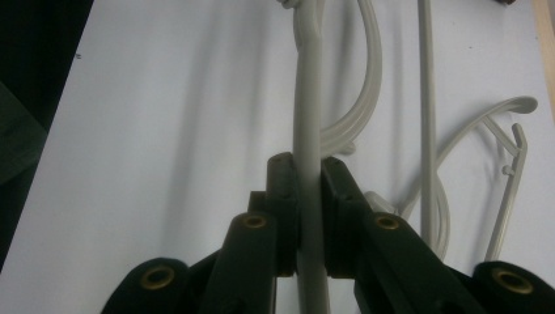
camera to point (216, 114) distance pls 0.197 meters from the camera.
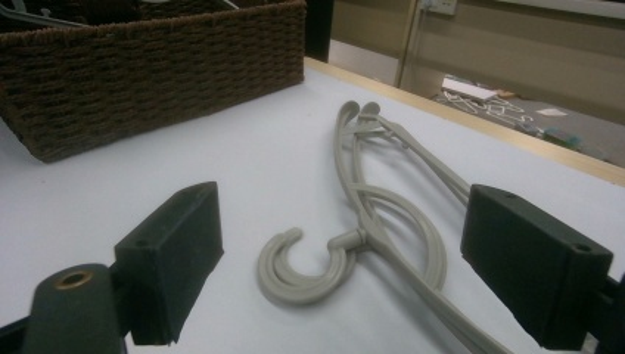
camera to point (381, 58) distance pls 1.973 meters from the camera.
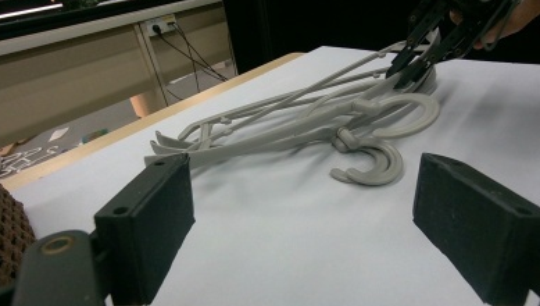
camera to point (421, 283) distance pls 0.199 meters from the camera.
